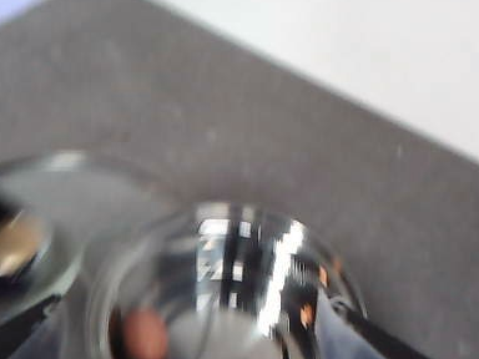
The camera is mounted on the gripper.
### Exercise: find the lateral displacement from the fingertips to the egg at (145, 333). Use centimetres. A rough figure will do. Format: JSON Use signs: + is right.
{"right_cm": -5}

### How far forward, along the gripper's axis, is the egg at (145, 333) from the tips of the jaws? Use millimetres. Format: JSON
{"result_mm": 305}

